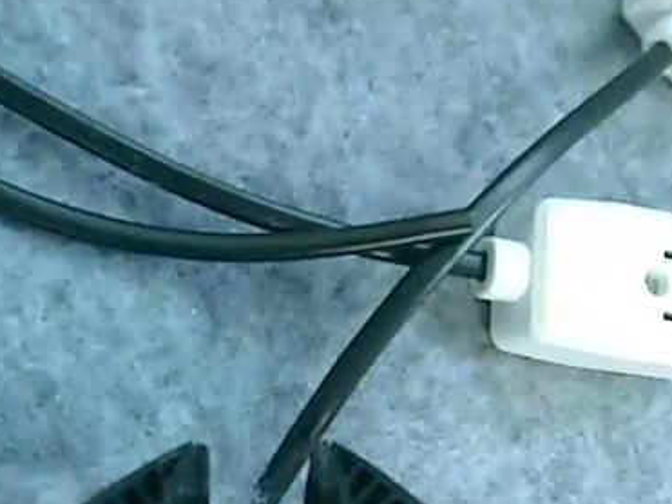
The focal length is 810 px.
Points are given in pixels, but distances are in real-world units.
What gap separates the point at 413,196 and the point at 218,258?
1.71 inches

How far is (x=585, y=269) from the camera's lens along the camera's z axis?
0.146 m

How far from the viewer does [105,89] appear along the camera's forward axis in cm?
13.7

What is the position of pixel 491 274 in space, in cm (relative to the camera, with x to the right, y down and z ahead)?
(2.7, 0.4, 14.3)

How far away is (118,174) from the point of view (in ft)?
0.444

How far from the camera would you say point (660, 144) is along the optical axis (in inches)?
7.19

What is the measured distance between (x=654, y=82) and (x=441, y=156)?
0.056m

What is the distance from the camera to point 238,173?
0.472 ft

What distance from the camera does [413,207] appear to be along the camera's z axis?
0.157m

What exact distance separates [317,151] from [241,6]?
2.9 centimetres

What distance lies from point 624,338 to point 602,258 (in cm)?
1.4

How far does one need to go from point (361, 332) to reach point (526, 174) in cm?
4.0

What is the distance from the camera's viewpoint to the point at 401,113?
15.9 centimetres

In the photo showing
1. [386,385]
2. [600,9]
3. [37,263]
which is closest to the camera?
[37,263]

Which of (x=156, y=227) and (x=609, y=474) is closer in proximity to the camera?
(x=156, y=227)

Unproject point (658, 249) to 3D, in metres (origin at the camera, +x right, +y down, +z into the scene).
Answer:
(0.058, 0.000, 0.153)

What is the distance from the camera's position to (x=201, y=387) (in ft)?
0.443

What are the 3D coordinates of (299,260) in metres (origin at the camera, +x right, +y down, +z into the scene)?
(-0.006, 0.001, 0.146)

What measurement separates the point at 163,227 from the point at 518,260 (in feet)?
0.200

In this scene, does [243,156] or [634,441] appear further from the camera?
[634,441]

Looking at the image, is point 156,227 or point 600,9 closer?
point 156,227

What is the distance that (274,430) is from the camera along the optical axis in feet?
0.454

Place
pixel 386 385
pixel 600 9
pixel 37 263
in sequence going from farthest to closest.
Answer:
pixel 600 9, pixel 386 385, pixel 37 263
